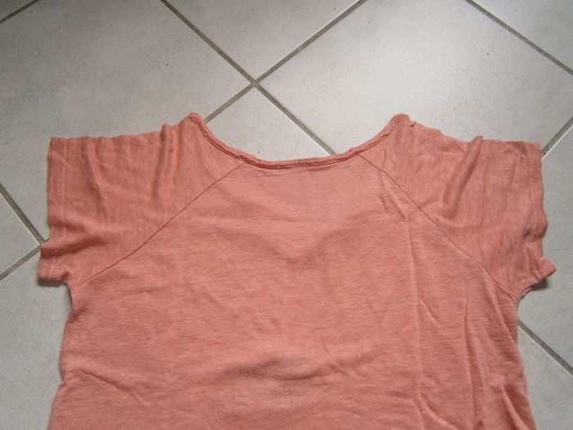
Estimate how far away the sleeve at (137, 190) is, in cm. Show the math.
Edges: (38, 270), (207, 128)
Real size ≈ 26.0 cm
Size in the image = √((207 - 38)² + (270 - 128)²) = 221 px
Focal length ≈ 430 px
Depth = focal length × real size / size in the image = 430 × 26.0 / 221 = 50.6 cm
